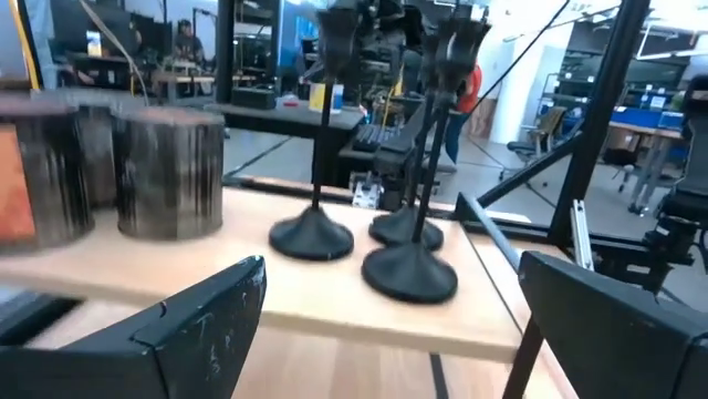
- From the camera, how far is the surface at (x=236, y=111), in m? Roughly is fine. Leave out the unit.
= 1.13
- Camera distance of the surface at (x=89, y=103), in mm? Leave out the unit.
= 265
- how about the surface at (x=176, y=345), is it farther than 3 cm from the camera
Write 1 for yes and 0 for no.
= 1
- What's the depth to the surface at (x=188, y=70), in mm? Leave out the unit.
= 4455
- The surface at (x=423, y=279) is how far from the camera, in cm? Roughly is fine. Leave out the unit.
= 23
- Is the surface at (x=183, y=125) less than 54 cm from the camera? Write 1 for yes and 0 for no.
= 1
